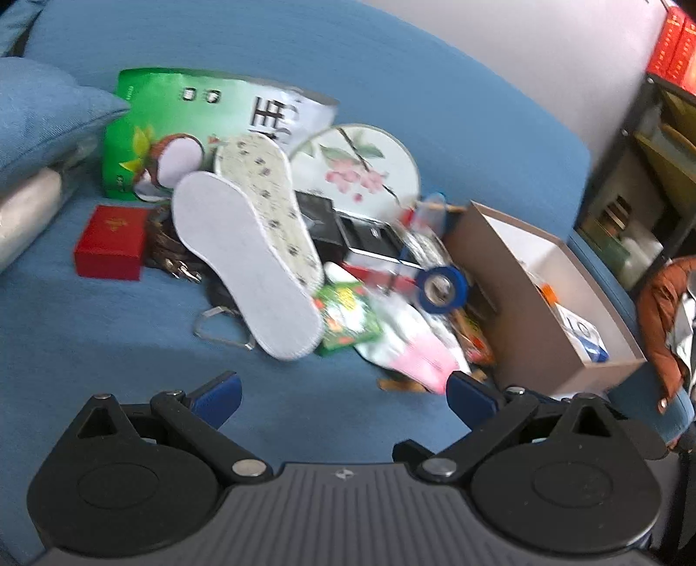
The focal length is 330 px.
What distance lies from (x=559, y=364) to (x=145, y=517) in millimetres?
356

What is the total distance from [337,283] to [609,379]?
1.311 ft

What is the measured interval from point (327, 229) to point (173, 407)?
30.8cm

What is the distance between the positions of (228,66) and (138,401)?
14.99 inches

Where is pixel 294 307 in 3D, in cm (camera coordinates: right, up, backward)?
(-4.0, -1.1, -26.7)

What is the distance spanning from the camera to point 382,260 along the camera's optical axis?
13.95 inches

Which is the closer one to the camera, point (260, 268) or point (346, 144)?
point (260, 268)

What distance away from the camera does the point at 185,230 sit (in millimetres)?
282

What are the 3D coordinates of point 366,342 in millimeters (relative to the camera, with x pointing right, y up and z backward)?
(23, -47, -311)

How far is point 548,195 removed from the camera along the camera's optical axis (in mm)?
514

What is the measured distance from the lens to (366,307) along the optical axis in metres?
0.31

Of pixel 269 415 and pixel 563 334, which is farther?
pixel 563 334

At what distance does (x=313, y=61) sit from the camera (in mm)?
334

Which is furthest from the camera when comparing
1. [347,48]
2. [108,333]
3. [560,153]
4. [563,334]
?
[560,153]

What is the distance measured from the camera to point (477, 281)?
0.42 meters

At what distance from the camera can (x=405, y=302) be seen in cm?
36.0

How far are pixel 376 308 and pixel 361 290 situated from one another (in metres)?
0.03

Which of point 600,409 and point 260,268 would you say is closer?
point 600,409

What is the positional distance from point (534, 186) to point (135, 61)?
672 millimetres

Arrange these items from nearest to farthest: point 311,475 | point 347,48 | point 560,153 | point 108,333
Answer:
point 311,475
point 108,333
point 347,48
point 560,153

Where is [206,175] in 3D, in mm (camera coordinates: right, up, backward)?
(-139, 120, -292)

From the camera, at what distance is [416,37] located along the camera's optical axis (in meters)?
0.34

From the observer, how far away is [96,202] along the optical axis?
12.27 inches
